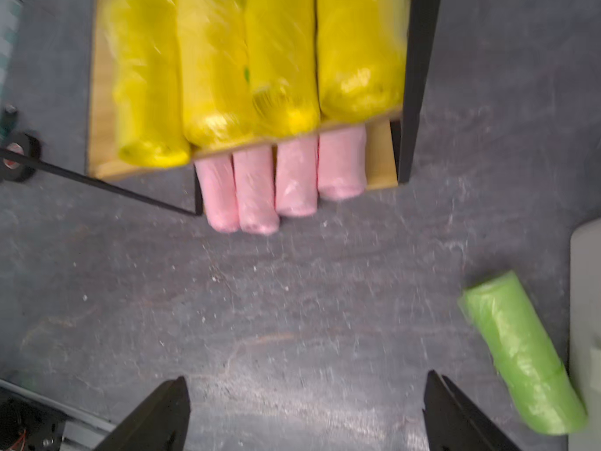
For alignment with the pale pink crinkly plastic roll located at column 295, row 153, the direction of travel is left.
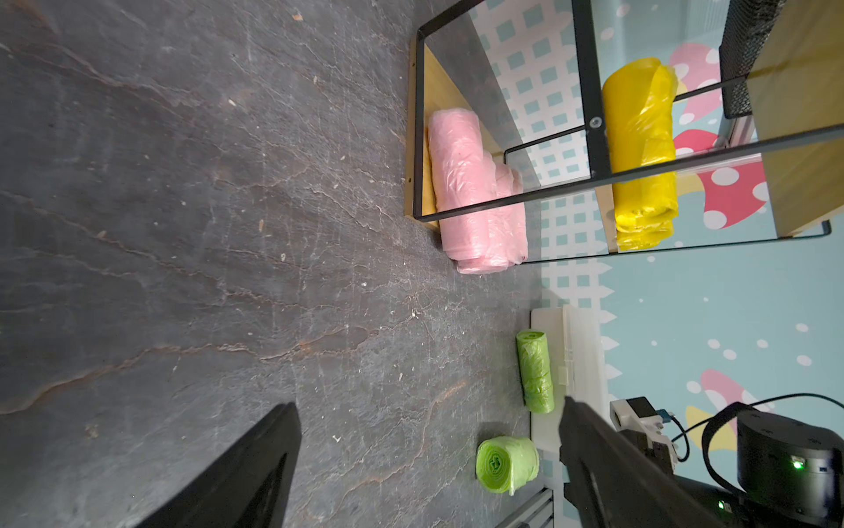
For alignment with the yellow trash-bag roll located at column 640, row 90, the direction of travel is right.
